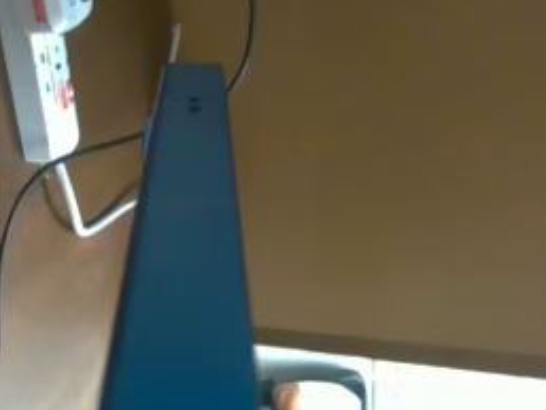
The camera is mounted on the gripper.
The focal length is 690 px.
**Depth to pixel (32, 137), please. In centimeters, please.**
52.4 cm

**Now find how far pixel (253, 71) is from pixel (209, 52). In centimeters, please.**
6.3 cm

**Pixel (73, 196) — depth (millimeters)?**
601 mm

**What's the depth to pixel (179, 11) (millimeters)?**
876 mm

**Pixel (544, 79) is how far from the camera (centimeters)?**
82.5 cm

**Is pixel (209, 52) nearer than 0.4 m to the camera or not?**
nope

